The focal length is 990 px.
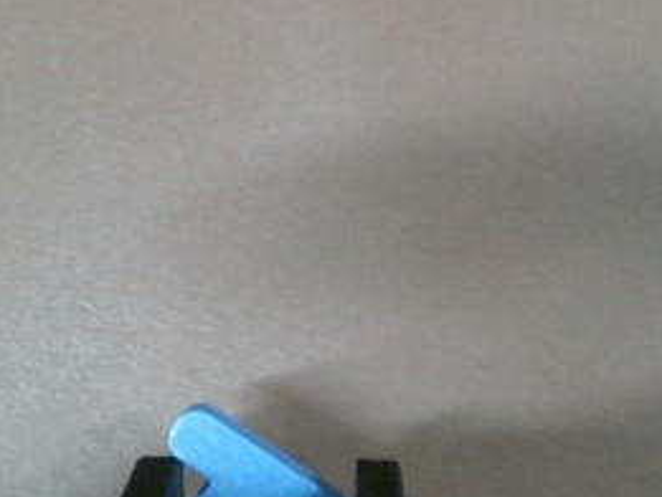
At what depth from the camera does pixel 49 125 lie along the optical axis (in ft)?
0.657

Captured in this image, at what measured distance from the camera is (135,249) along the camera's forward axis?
198mm

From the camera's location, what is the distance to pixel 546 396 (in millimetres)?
192

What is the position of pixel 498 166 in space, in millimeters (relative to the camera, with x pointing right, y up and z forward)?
(33, 17, 195)

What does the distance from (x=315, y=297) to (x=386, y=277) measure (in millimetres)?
15

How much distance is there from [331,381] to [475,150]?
0.054 meters

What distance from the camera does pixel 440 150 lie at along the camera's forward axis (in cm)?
19.6

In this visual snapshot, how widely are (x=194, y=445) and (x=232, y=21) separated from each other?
87 mm

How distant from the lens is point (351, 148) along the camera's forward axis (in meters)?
0.197

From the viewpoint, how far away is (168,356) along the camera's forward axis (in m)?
0.197

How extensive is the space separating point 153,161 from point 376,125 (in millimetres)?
46

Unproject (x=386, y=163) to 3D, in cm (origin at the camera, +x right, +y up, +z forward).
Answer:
(1.1, 1.7, 19.6)

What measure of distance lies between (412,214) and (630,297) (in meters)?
0.045

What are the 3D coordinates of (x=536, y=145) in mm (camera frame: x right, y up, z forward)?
(41, 21, 195)

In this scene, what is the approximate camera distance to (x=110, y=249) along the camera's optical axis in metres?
0.198

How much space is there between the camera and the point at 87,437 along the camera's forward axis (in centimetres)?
19.7

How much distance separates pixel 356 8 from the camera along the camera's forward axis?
0.198 metres

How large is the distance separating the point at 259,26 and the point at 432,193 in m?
0.049
